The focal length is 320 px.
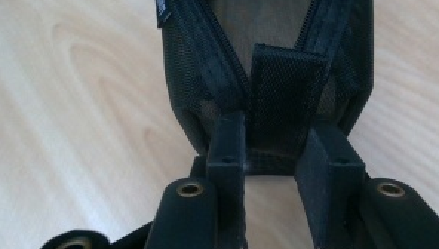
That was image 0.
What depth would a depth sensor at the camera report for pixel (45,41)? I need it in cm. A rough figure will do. 22
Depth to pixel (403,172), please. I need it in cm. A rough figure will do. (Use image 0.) 14
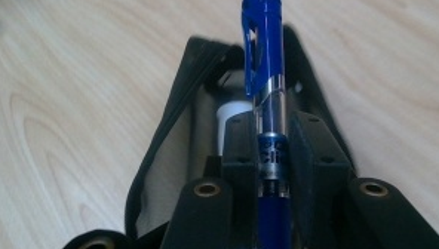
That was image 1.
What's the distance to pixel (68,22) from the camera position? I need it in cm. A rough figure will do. 29
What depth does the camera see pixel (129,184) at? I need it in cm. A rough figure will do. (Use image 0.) 16
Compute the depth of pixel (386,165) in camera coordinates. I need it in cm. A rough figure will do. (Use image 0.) 14
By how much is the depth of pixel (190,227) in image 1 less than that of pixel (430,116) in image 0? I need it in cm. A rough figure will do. 9
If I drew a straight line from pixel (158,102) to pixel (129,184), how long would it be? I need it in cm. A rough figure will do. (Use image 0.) 5
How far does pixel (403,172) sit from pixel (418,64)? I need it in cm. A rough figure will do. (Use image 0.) 7
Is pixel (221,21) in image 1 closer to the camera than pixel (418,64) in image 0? no
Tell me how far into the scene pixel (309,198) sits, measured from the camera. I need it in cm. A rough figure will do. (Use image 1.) 8
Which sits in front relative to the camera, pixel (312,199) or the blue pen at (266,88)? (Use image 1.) pixel (312,199)
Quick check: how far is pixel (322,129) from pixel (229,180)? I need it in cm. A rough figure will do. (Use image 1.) 3
